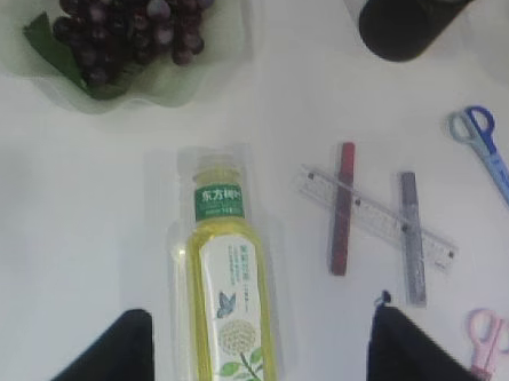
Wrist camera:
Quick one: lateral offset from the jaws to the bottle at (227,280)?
Probably 23 mm left.
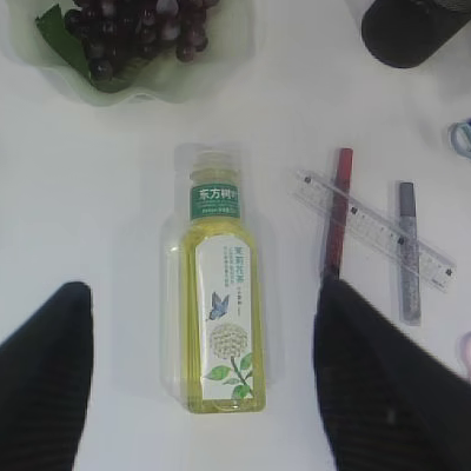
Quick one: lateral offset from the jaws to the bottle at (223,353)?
Probably 17 mm right.
